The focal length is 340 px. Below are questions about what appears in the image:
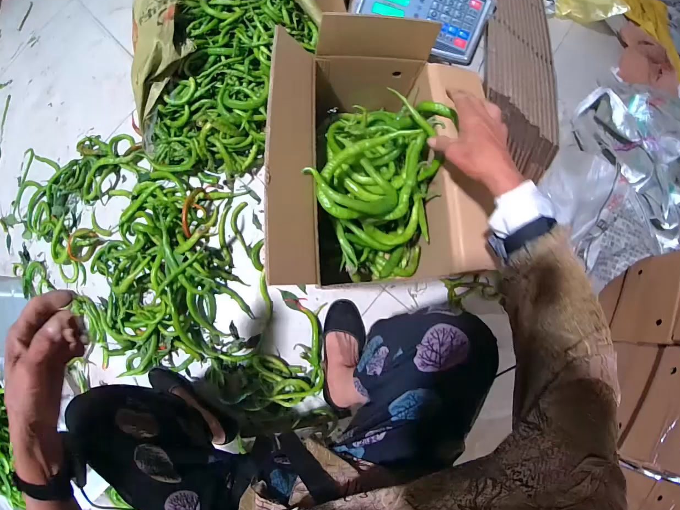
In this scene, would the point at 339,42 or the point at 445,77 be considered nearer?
the point at 339,42

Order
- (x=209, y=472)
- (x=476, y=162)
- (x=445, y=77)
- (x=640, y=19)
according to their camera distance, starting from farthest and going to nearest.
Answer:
(x=640, y=19) → (x=445, y=77) → (x=209, y=472) → (x=476, y=162)

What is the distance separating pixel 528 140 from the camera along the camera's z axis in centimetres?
49.9

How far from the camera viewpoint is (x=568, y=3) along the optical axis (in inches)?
35.31

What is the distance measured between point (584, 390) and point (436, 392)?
162mm

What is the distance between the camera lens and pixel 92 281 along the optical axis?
68.8 centimetres

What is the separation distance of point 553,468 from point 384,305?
1.939ft

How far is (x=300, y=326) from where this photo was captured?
737 millimetres

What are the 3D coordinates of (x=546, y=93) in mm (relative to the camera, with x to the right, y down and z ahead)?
(349, -266, 448)

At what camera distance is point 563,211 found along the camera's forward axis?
28.78 inches

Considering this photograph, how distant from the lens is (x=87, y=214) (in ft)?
2.28

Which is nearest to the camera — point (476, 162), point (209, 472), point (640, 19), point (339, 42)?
point (476, 162)

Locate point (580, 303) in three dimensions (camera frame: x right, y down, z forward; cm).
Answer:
(21.8, 5.2, 25.3)

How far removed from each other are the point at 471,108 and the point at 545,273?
0.21 meters

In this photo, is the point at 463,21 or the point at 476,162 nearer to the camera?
the point at 476,162

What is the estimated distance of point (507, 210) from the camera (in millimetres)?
315

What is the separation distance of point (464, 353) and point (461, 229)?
7.45 inches

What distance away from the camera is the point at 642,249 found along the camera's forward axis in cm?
60.6

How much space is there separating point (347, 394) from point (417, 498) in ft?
1.20

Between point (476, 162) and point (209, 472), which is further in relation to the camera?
point (209, 472)

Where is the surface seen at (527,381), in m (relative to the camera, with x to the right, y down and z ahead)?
(0.181, 0.131, 0.283)

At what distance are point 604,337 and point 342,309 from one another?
0.57m

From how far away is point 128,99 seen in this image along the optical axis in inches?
30.43
